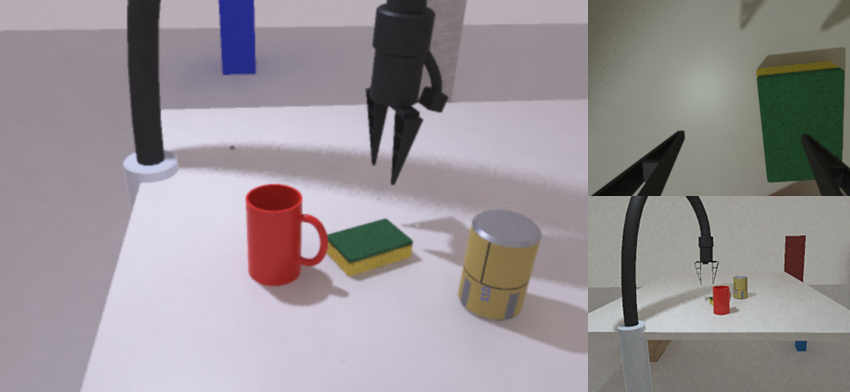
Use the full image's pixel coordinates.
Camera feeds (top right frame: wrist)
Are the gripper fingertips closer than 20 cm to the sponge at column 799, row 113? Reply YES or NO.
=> YES
